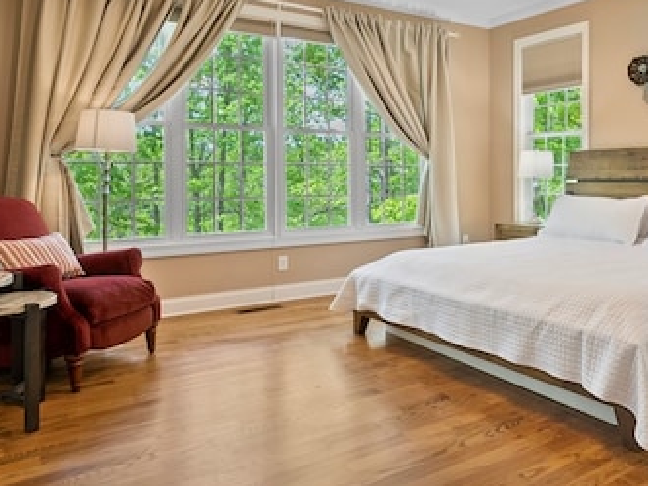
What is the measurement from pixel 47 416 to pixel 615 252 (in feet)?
10.5

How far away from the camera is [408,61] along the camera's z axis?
5246 millimetres

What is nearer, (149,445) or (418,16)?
(149,445)

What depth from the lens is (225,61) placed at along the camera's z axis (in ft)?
15.5

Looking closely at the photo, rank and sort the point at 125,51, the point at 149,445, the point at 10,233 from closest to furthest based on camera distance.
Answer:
1. the point at 149,445
2. the point at 10,233
3. the point at 125,51

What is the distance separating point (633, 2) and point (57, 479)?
4873mm

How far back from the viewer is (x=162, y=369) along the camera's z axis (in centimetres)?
348

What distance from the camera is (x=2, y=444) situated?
2.66m

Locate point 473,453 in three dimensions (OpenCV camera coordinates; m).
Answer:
(0.59, 0.82, 2.26)

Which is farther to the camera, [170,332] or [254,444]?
[170,332]

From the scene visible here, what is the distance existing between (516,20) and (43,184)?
14.5 feet

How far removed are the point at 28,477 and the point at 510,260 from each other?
2.44m

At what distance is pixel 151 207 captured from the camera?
15.2 feet

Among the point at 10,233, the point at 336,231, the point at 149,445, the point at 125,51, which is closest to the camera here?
the point at 149,445

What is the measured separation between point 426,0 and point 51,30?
10.2 ft

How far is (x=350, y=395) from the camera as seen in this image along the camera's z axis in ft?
9.61

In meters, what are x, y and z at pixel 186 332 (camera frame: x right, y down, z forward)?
(-0.89, 0.59, 4.22)

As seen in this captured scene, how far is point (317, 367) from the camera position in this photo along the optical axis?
11.0 feet

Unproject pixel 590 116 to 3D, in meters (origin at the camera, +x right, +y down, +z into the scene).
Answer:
(2.38, -1.13, 4.72)

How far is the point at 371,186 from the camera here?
542 centimetres

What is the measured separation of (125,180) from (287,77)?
1.54 m

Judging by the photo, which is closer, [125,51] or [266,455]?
[266,455]

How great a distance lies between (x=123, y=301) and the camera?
3406 millimetres
